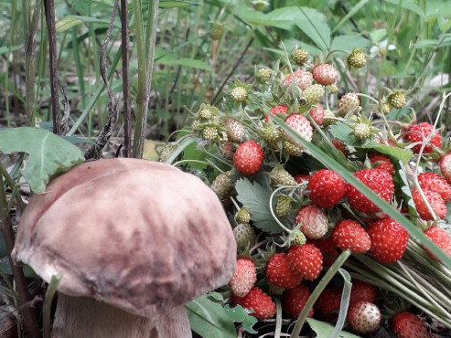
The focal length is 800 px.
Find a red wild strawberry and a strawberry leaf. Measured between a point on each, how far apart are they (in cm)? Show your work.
Red wild strawberry: pixel (387, 240), depth ~ 30.1 cm
Strawberry leaf: pixel (260, 205), depth ~ 32.2 cm
Offset across the image ~ 4.8 cm
Depth offset = 32.2 - 30.1 = 2.1 cm
Distance = sqrt(offset across the image**2 + depth offset**2) = sqrt(4.8**2 + 2.1**2) = 5.2 cm
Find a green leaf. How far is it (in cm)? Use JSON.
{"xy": [39, 153], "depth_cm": 24.8}
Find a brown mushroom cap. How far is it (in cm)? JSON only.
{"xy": [128, 235], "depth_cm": 24.3}
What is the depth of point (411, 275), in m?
0.319
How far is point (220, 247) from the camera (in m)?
0.261
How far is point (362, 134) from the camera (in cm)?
31.2
